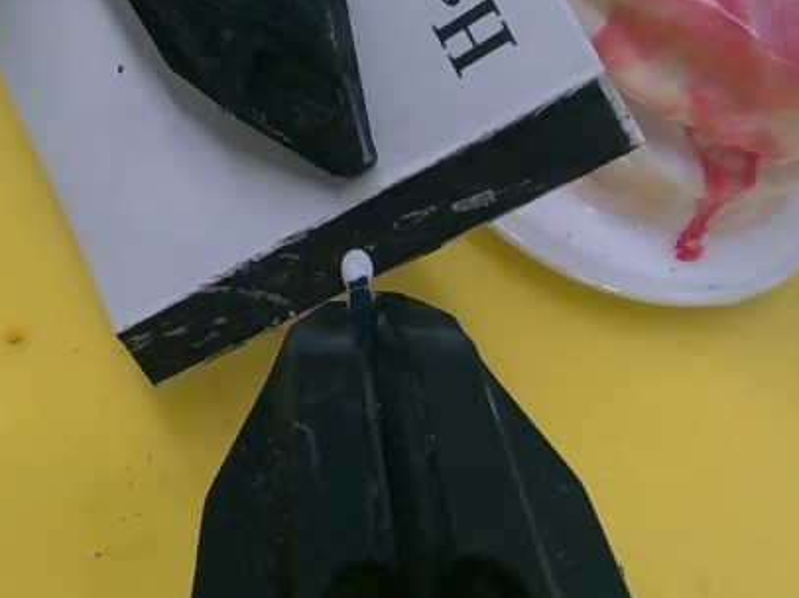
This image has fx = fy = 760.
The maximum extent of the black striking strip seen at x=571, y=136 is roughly 8 centimeters.
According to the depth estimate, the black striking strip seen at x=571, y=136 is 10 centimeters from the camera.
